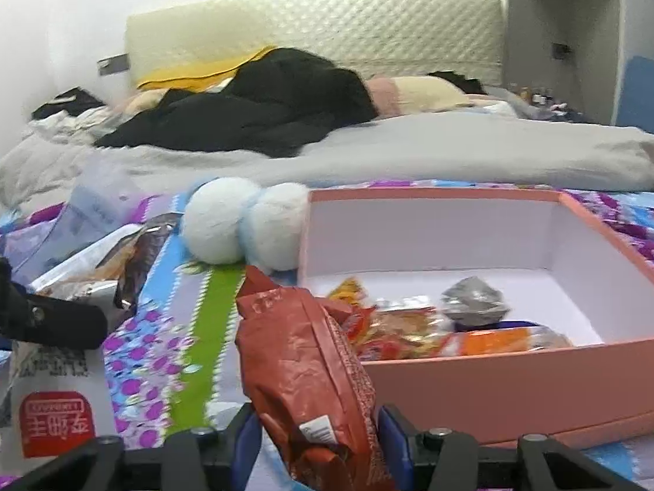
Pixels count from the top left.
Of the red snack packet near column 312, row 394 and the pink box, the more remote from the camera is the pink box.
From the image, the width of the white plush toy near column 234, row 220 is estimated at 11.6 cm.
